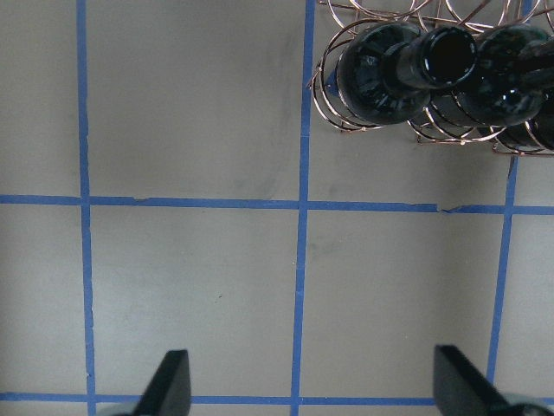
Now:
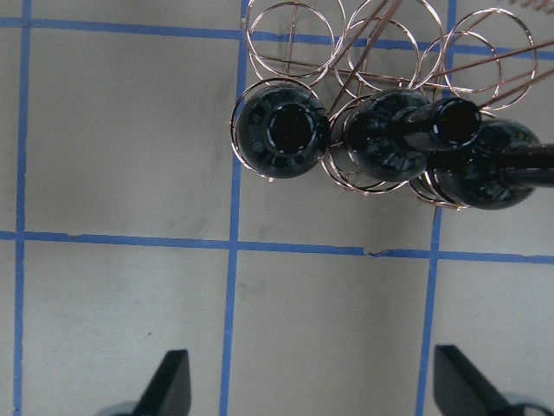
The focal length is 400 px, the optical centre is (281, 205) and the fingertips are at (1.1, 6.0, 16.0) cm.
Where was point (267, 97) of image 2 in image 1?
[371, 38]
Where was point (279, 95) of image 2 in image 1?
[384, 34]
